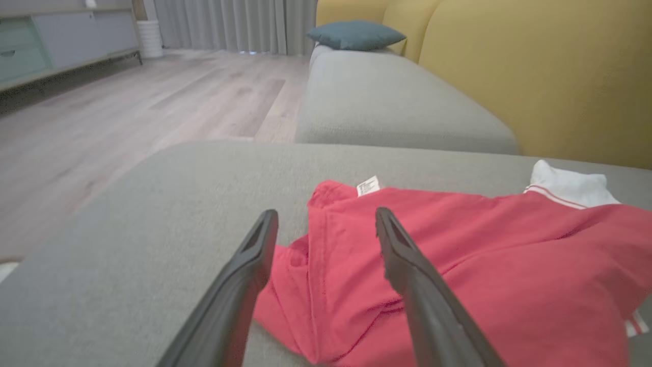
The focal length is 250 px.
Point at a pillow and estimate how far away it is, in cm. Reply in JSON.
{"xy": [355, 34], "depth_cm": 145.2}
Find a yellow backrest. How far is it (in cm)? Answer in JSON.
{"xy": [535, 76], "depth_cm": 61.3}
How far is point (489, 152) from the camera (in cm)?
59.2
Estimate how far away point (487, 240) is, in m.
0.227
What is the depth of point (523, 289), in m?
0.160
